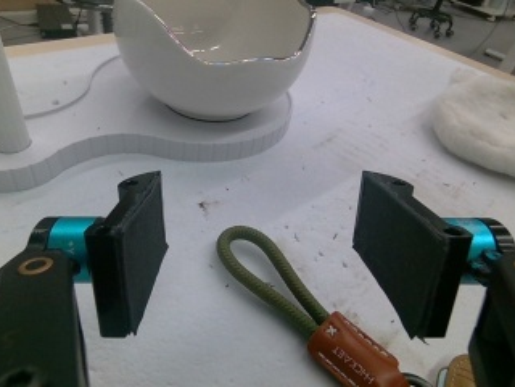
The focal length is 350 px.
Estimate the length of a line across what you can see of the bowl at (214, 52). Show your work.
True span ≈ 11.9 cm
Edges: (123, 60), (304, 60)
Span in the image = 304 − 123 = 181 px
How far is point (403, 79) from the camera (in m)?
0.41
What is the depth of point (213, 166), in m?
0.24
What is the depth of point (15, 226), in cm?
18.2
